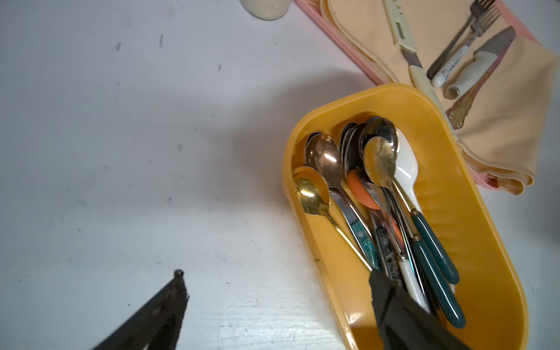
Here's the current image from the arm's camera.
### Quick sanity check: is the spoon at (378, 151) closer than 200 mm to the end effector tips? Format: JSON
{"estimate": true}

